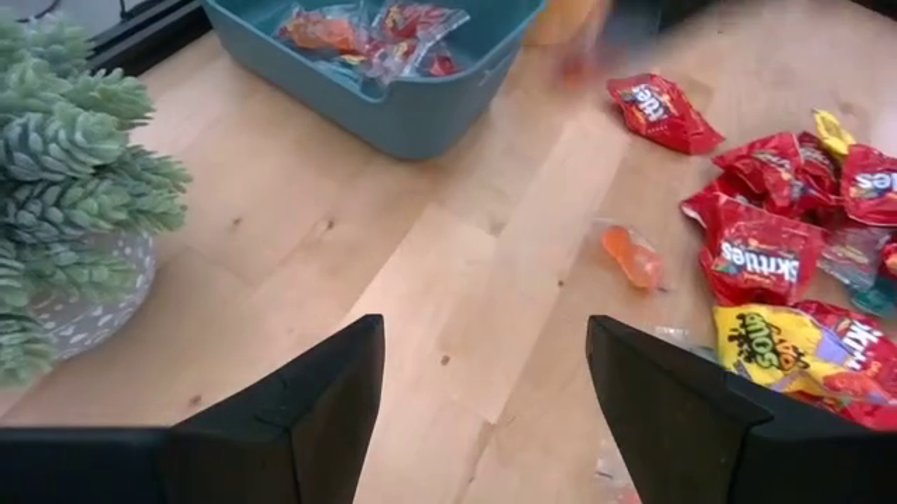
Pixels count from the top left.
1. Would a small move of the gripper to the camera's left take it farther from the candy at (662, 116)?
Yes.
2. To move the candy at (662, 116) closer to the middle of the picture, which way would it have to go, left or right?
Left.
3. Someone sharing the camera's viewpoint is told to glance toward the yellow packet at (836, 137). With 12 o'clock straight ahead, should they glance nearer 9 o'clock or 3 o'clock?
3 o'clock.
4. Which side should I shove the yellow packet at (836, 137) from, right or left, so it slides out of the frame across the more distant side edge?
Right.
